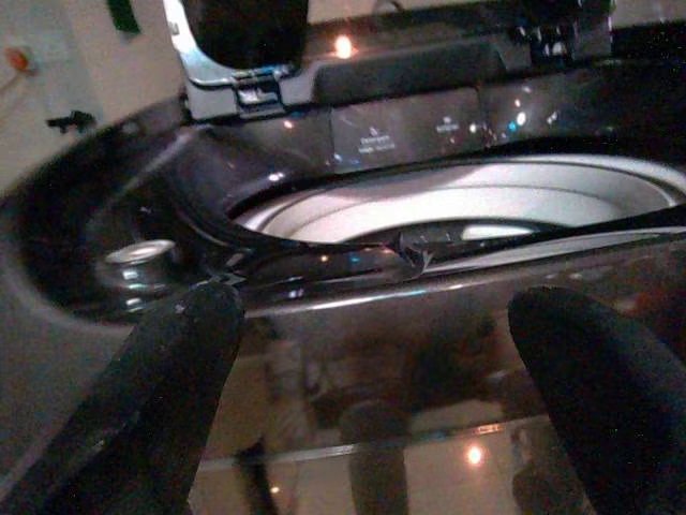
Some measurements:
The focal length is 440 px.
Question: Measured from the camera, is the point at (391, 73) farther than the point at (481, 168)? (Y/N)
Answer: N

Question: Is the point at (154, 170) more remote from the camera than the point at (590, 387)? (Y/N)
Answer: Y

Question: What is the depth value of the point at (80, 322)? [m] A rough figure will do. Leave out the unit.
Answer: 0.13

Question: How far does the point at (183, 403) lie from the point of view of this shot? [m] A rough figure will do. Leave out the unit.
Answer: 0.07

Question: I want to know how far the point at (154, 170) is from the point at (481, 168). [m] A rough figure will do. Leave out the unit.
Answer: 0.41

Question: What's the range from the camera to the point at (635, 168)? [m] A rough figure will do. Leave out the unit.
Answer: 0.46

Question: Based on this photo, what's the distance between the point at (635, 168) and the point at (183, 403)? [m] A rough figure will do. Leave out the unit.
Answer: 0.52

